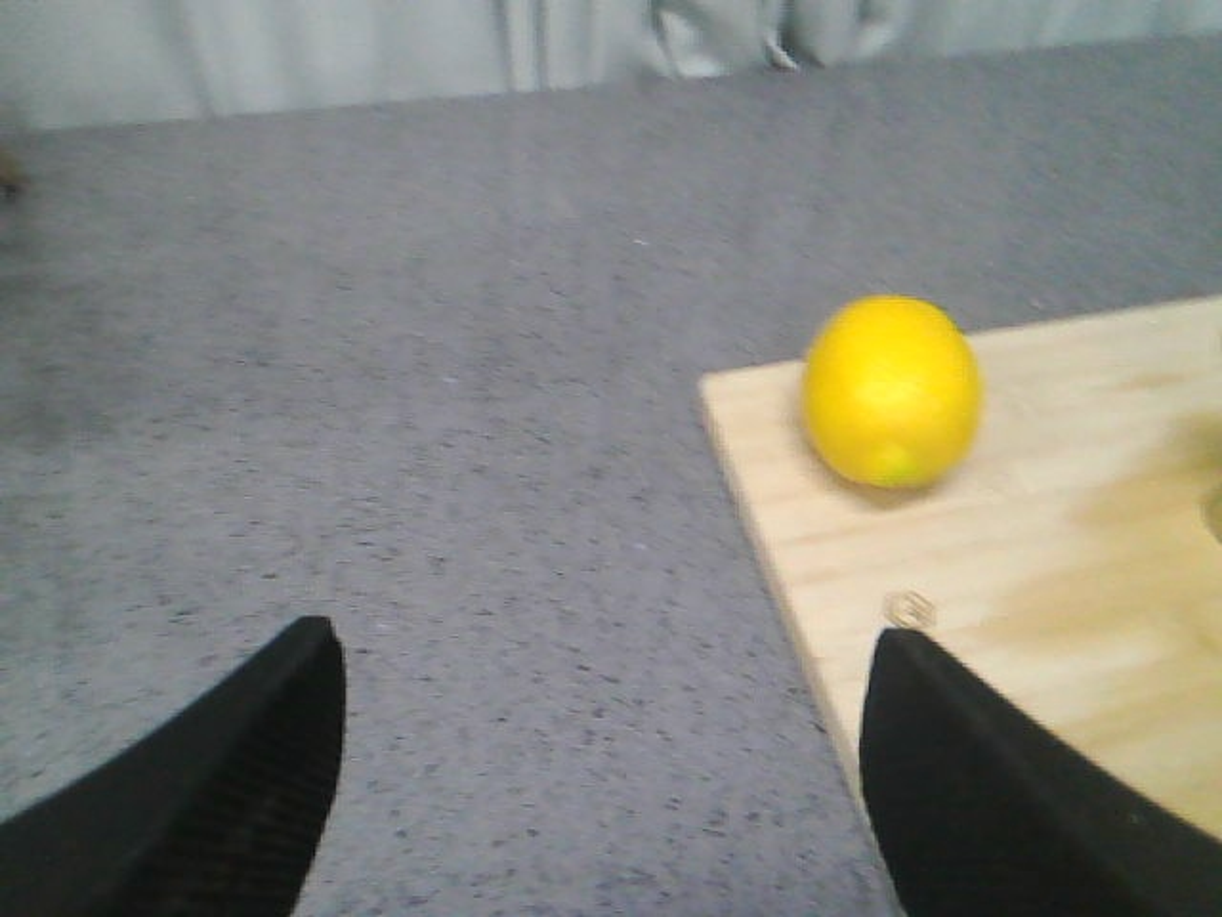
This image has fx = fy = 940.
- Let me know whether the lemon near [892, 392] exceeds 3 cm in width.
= yes
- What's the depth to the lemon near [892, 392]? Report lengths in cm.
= 34.0
